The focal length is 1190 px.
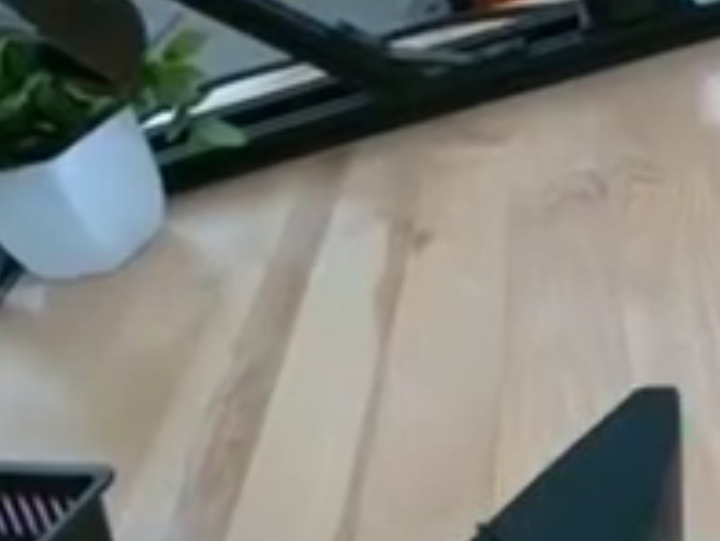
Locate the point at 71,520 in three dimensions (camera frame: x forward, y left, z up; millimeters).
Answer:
(363, 76, -69)

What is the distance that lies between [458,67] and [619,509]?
0.609 metres

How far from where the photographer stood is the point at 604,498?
0.078 m

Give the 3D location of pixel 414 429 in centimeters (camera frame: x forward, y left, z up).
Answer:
(42.2, -2.1, -5.5)

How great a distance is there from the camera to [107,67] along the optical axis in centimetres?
32.2

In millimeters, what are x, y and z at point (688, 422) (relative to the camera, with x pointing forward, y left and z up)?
(364, -103, -48)

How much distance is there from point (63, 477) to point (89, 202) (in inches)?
10.95

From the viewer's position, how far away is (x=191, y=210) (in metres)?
0.698

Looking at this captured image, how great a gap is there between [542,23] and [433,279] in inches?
9.74

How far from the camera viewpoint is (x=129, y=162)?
0.651 metres

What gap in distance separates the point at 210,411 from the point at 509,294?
0.406 ft

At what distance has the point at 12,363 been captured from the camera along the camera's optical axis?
601 millimetres

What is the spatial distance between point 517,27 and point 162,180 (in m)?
0.221

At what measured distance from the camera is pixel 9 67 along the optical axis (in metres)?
0.606

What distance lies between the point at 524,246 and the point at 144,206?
23.7 centimetres

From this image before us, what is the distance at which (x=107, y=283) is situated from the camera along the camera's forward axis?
65.0 centimetres

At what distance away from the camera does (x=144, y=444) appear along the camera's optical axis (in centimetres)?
48.7

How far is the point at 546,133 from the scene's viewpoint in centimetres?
60.8
